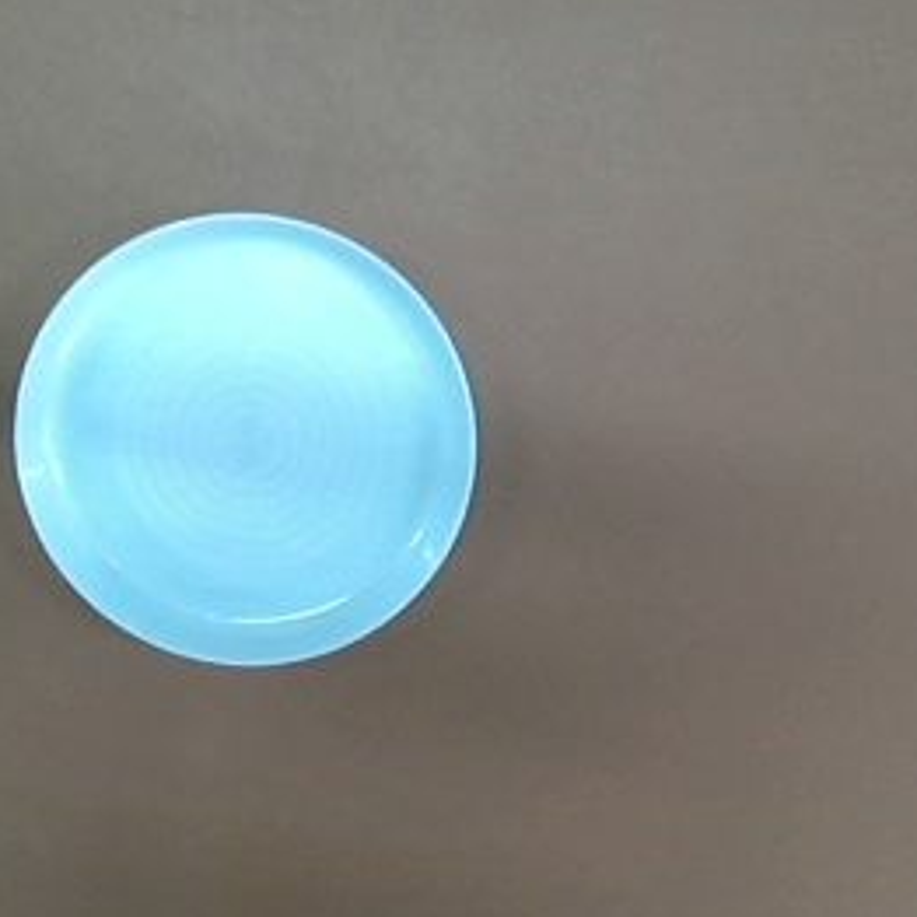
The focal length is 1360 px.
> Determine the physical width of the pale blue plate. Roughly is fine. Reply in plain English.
My estimate is 19 cm.
